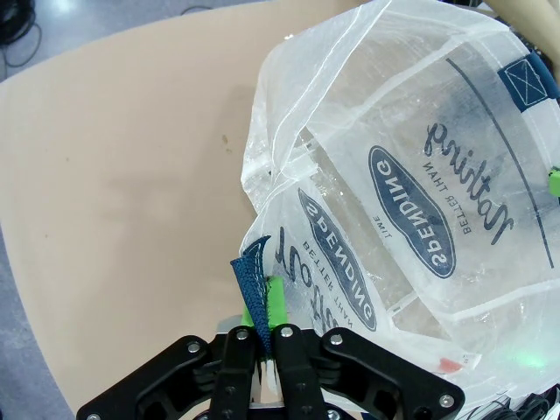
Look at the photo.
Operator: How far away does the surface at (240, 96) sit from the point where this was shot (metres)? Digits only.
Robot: 0.343
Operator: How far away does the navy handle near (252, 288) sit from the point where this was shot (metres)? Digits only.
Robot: 0.129
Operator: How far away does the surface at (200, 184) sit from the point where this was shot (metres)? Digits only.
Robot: 0.342
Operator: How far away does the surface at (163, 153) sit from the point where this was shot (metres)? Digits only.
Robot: 0.333
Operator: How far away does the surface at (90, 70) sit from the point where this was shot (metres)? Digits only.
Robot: 0.311
